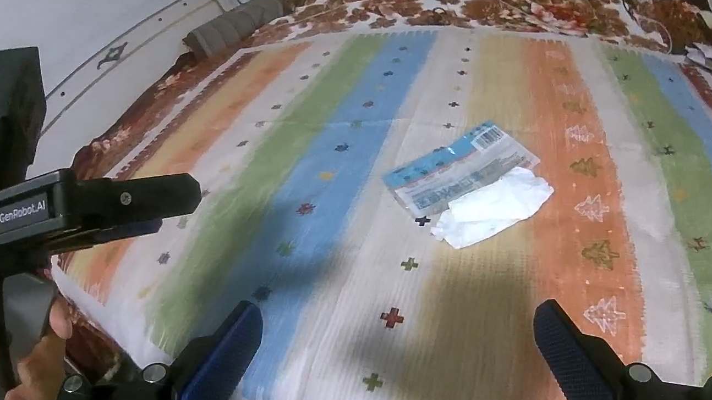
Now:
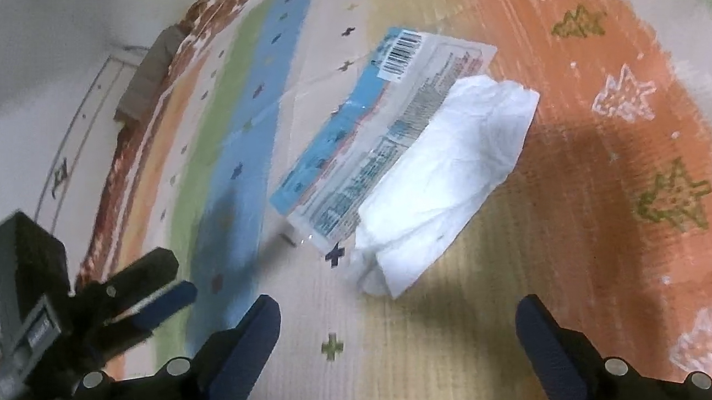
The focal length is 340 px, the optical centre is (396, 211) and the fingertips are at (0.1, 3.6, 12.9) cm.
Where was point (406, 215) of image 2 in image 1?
[475, 214]
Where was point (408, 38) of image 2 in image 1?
[495, 131]
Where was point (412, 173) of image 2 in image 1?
[484, 198]
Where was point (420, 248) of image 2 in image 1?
[479, 231]
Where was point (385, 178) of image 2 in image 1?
[468, 195]
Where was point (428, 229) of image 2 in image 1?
[485, 223]
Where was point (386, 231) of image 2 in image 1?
[463, 217]
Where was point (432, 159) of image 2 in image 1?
[495, 195]
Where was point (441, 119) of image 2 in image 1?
[505, 180]
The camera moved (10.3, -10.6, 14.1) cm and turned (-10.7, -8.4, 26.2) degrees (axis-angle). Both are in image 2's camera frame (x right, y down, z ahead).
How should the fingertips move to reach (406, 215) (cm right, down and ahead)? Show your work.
In image 1: (475, 214)
Lens distortion: small
With the camera's turn undone = (475, 214) rotated by (10.7, 8.4, -26.2) degrees = (509, 101)
Parallax in y = 101 - 215 = -114 px
Pixels from centre = 101 - 211 = -110 px
Depth = (focal length · move down - pixels from centre · move ahead) / parallax = (340 · (-10.6) - (-110) · 14.1) / (-114) = (-3604 - (-1551)) / (-114) = -2053 / (-114) = 18.0 cm
Right of the camera = (x - centre x) · depth / focal length = (406 - 396) · 18.0 / 340 = 0.5 cm
Down from the camera = (y - centre y) · depth / focal length = (215 - 211) · 18.0 / 340 = 0.2 cm
From the fingertips = (right, down, depth) - fingertips = (0.5, 0.2, 18.0) - (0.1, 3.6, 12.9) = (0.4, -3.4, 5.1) cm
Would the fingertips close on that exact spot? no
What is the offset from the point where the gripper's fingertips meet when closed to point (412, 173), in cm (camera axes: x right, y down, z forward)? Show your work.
In image 1: (484, 198)
Lens distortion: small
With the camera's turn undone = (484, 198) rotated by (10.7, 8.4, -26.2) degrees = (511, 80)
Parallax in x = 511 - 412 = 99 px
Pixels from centre = 511 - 396 = 115 px
Depth = (focal length · move right - pixels from centre · move ahead) / parallax = (340 · 10.3 - 115 · 14.1) / 99 = (3502 - 1621.5) / 99 = 1880.5 / 99 = 19.0 cm
Right of the camera = (x - centre x) · depth / focal length = (412 - 396) · 19.0 / 340 = 0.9 cm
Down from the camera = (y - centre y) · depth / focal length = (173 - 211) · 19.0 / 340 = -2.1 cm
From the fingertips = (right, down, depth) - fingertips = (0.9, -2.1, 19.0) - (0.1, 3.6, 12.9) = (0.8, -5.7, 6.1) cm
Would the fingertips close on that exact spot? no
